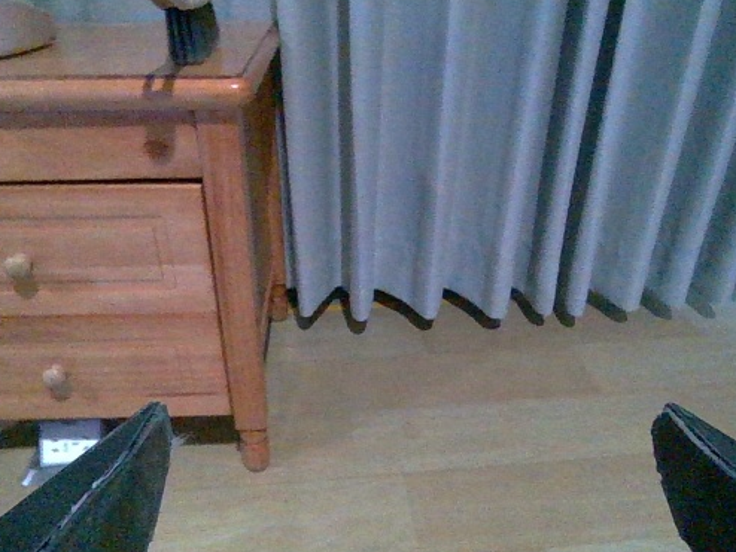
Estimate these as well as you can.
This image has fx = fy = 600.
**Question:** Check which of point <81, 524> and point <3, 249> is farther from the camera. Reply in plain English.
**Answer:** Comparing point <3, 249> and point <81, 524>, the more distant object is point <3, 249>.

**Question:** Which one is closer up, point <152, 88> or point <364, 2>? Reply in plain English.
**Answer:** Between point <152, 88> and point <364, 2>, the one more in the foreground is point <152, 88>.

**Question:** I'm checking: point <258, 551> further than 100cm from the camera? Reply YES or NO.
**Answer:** NO.

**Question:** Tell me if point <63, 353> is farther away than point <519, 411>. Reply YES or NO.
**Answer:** NO.

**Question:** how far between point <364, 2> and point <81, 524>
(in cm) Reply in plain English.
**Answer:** The real-world distance between point <364, 2> and point <81, 524> is approximately 78.8cm.

